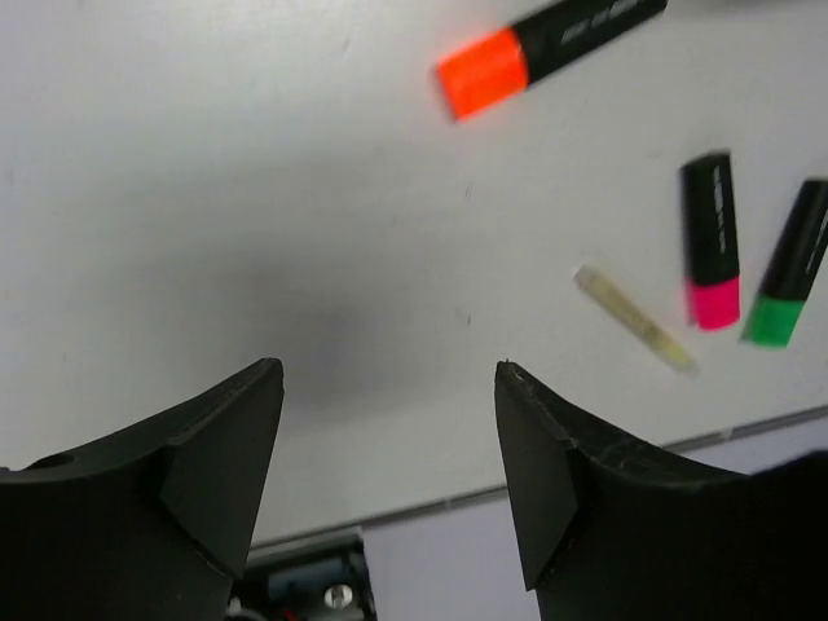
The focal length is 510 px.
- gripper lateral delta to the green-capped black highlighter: 24.0 centimetres right
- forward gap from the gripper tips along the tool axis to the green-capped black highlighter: 14.1 centimetres
